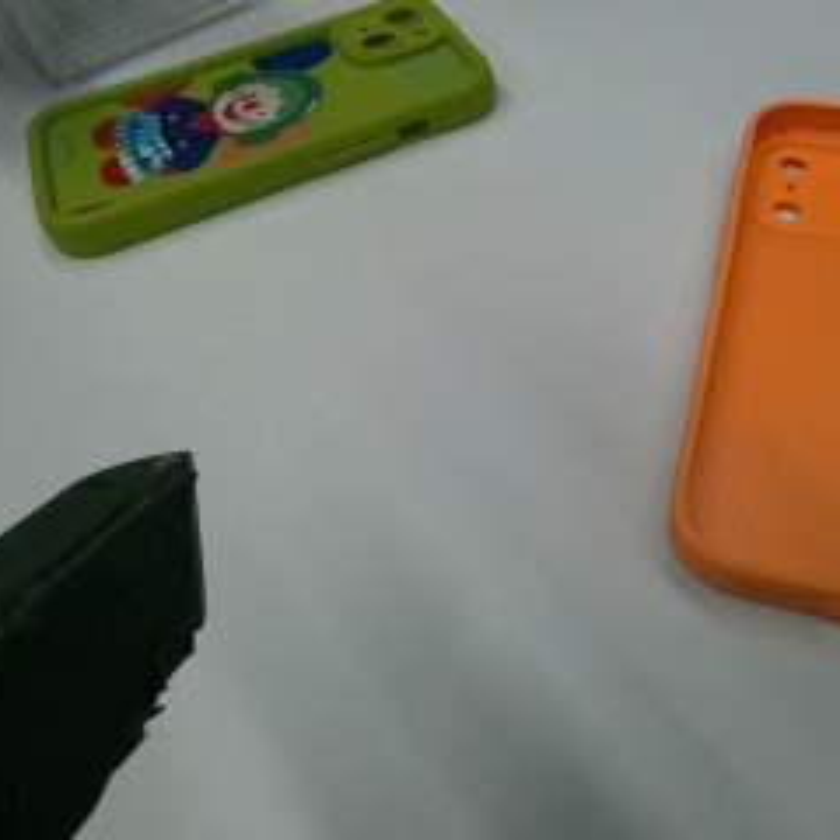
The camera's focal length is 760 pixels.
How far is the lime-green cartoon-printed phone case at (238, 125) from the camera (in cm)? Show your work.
Real size ≈ 14.9 cm
Endpoints: (35, 194), (473, 47)
Size in the image = sqrt((473 - 35)^2 + (194 - 47)^2) = 462 px
Distance = focal length * real size / size in the image = 760 * 14.9 / 462 = 24.5 cm
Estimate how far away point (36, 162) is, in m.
0.24
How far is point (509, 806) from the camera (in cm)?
13.5
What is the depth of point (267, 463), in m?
0.18
